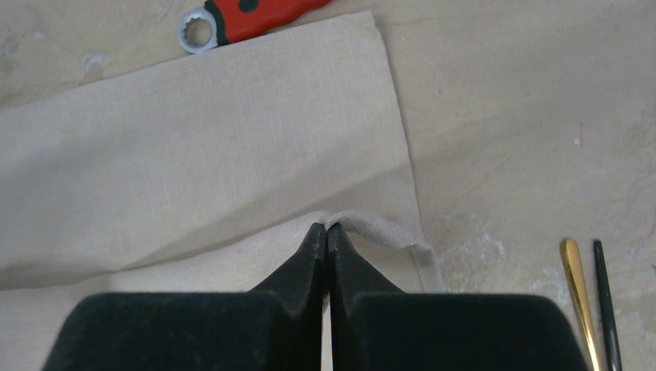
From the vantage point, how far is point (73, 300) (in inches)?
10.60

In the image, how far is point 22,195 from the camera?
27.2cm

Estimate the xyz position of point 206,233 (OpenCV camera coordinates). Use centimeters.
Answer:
(-8.9, 3.5, 25.9)

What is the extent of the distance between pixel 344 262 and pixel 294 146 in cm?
16.4

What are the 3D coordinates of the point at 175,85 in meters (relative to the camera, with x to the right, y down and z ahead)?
(-0.111, -0.073, 0.259)

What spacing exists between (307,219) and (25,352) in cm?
25.1

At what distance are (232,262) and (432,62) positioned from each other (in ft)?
0.650

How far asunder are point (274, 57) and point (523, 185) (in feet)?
0.637

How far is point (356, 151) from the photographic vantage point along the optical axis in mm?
248

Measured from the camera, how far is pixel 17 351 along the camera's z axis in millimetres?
275

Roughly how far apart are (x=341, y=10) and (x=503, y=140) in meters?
0.143

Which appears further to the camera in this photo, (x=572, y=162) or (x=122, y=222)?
(x=122, y=222)

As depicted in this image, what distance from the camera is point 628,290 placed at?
0.233 m

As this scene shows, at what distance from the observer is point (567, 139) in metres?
0.235

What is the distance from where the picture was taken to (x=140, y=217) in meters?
0.264

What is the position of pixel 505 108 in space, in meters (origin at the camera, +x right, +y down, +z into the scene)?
(0.120, -0.052, 0.238)

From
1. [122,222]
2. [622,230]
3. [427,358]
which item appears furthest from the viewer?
[122,222]

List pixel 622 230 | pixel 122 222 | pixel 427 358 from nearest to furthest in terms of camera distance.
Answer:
pixel 427 358 < pixel 622 230 < pixel 122 222

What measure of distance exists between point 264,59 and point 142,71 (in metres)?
0.092

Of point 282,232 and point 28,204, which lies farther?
point 28,204

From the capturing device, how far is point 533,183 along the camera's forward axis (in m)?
0.238

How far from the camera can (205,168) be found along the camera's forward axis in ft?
0.847
